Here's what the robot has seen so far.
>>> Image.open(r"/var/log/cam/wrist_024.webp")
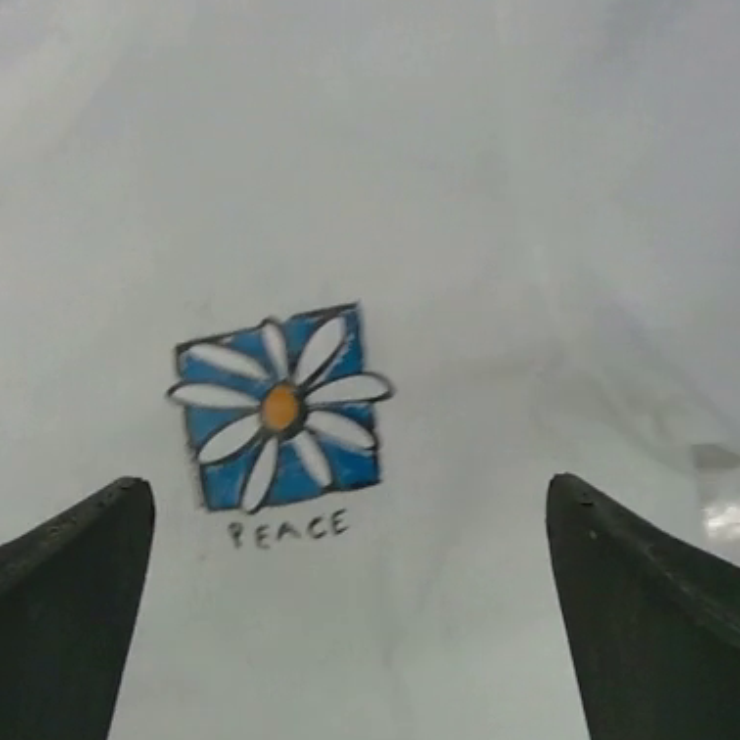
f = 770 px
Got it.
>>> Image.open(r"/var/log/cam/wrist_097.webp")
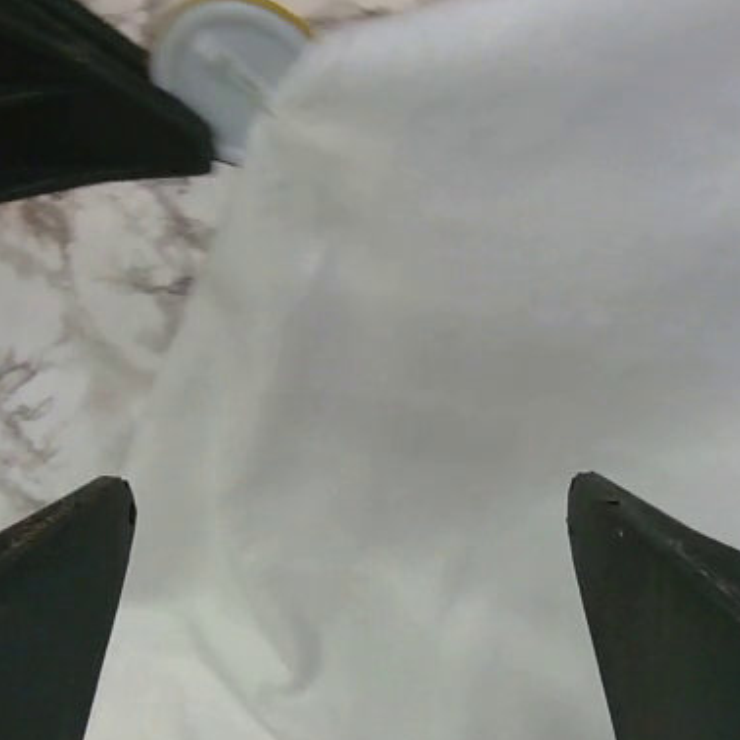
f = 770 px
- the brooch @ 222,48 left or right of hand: left
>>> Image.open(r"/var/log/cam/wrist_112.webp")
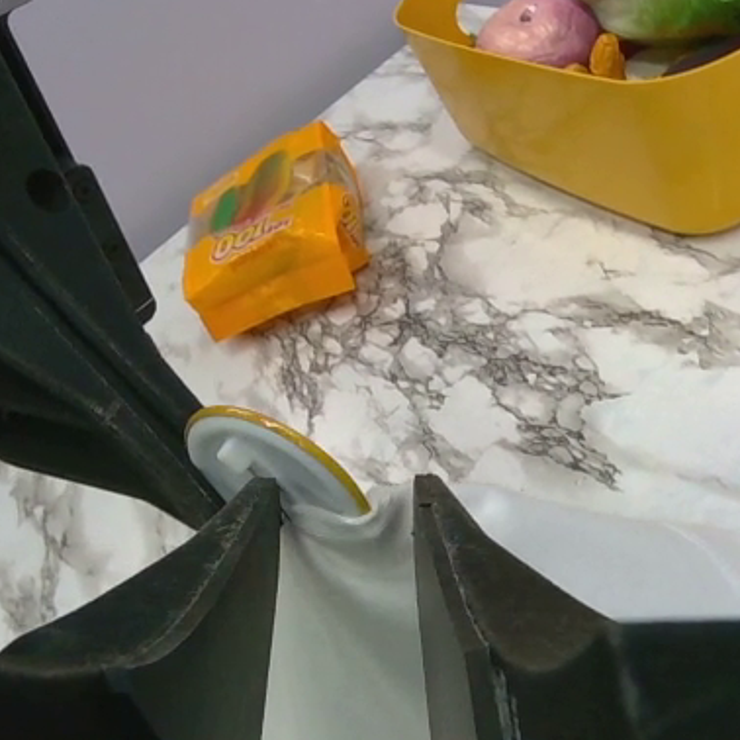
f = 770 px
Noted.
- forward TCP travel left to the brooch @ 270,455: 5 millimeters
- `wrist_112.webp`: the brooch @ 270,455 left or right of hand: left
